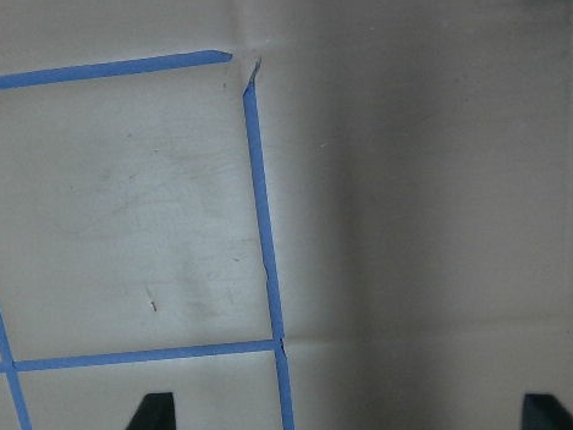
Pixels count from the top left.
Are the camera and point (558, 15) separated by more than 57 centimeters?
Nope
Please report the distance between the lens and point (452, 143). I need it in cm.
43.0 centimeters
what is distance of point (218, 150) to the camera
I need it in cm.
43.9 centimeters
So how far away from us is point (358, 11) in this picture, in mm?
409 millimeters
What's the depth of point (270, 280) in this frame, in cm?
46.4 centimeters
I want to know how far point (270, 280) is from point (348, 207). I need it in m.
0.088 meters
